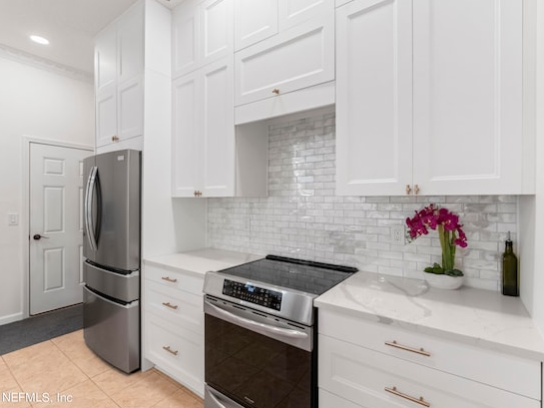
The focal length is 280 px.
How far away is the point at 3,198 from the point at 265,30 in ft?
10.9

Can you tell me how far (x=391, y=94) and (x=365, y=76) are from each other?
6.7 inches

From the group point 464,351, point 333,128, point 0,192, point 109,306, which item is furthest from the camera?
point 0,192

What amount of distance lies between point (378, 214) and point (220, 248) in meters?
1.51

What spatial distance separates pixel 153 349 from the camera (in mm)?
2220

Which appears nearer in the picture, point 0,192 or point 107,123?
point 107,123

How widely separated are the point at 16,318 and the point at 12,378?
1.34 meters

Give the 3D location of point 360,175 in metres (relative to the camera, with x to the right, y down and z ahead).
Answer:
(0.46, -0.15, 1.43)

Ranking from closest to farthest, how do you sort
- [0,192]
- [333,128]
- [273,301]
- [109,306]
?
[273,301]
[333,128]
[109,306]
[0,192]

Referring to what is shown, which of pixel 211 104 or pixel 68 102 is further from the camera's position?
pixel 68 102

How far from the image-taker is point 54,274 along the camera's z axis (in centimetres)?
350

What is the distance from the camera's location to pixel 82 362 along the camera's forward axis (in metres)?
2.42

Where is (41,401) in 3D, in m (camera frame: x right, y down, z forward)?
(-1.55, 1.34, 1.96)

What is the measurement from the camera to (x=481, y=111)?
1.11 metres

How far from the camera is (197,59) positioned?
2202 mm

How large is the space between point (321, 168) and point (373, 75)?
0.73 metres

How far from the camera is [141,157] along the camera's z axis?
226cm

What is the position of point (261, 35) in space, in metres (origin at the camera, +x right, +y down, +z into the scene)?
(-0.07, -1.08, 1.80)

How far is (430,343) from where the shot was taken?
1017mm

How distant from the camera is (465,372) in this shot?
95 centimetres

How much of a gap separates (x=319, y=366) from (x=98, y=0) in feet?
10.0

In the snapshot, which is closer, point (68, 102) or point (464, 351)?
point (464, 351)

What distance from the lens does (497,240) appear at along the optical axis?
137 centimetres
